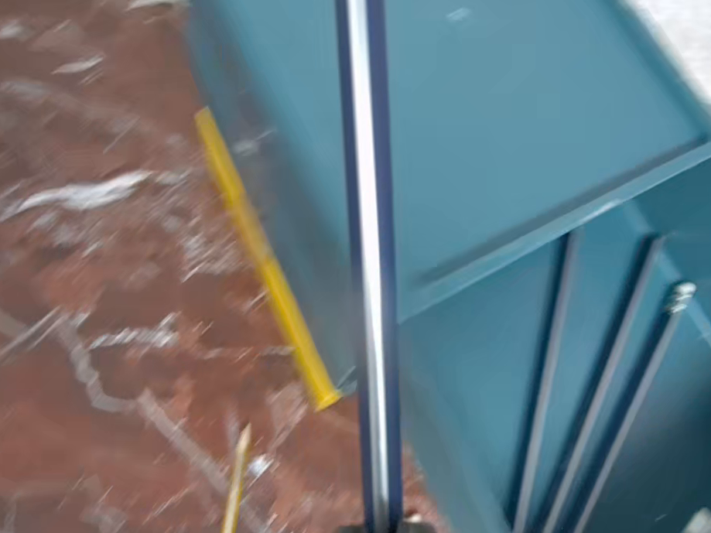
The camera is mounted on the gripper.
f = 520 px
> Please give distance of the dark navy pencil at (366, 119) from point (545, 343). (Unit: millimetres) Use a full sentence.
Measured point to point, the dark navy pencil at (366, 119) and point (545, 343) are 211mm apart.
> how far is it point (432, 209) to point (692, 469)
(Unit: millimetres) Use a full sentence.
Point (432, 209) and point (692, 469) sit about 190mm from each other.
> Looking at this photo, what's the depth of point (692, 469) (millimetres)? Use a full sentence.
The picture puts point (692, 469) at a depth of 250mm.
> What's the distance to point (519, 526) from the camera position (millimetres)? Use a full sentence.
The camera sees point (519, 526) at a depth of 223mm.
